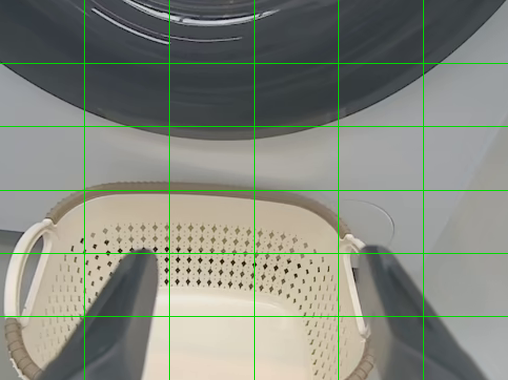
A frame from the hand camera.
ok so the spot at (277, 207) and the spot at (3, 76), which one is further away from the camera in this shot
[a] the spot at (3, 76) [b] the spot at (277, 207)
[b] the spot at (277, 207)
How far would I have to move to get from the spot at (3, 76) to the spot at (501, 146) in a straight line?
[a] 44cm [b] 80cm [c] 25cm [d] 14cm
[b] 80cm
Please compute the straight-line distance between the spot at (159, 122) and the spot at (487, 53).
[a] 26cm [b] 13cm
[a] 26cm
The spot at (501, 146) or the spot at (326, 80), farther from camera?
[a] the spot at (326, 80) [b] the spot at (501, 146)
[b] the spot at (501, 146)
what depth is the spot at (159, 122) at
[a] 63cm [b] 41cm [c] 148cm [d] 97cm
[b] 41cm
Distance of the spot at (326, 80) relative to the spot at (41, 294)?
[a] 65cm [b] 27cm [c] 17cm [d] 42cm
[b] 27cm
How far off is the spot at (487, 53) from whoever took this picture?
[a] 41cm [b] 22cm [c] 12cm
[a] 41cm
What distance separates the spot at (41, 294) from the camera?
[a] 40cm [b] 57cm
[a] 40cm
